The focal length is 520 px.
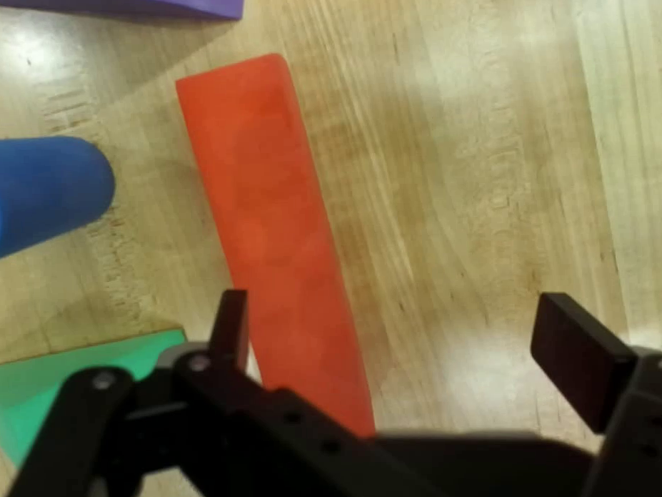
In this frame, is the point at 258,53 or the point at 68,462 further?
the point at 258,53

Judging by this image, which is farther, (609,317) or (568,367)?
(609,317)

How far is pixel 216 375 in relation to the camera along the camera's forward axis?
10.8cm

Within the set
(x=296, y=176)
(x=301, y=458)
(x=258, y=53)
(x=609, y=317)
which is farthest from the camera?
(x=609, y=317)

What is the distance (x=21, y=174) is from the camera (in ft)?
0.512

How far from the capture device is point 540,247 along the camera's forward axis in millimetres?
221

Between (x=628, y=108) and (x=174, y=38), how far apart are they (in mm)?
178

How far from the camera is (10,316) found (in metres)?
0.237

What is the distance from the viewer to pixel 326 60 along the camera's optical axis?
0.675 ft

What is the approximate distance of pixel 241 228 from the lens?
0.182 metres

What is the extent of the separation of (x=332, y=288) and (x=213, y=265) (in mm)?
65

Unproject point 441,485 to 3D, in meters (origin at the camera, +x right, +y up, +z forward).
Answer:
(0.017, -0.036, 0.082)

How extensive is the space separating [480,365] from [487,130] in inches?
3.96

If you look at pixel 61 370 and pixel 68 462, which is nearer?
pixel 68 462

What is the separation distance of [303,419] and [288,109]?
11.2cm

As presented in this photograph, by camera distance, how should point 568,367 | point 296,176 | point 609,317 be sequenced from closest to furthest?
point 568,367 → point 296,176 → point 609,317

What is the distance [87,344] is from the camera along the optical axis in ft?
0.777

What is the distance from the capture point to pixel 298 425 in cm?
8.7

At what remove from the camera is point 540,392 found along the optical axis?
235 millimetres

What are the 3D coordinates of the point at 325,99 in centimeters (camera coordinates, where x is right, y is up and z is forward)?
(-0.3, 5.9, 20.9)

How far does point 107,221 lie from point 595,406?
193mm

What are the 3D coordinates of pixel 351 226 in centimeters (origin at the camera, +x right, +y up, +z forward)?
(0.8, 0.9, 22.1)

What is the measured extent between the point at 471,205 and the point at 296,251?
79 millimetres
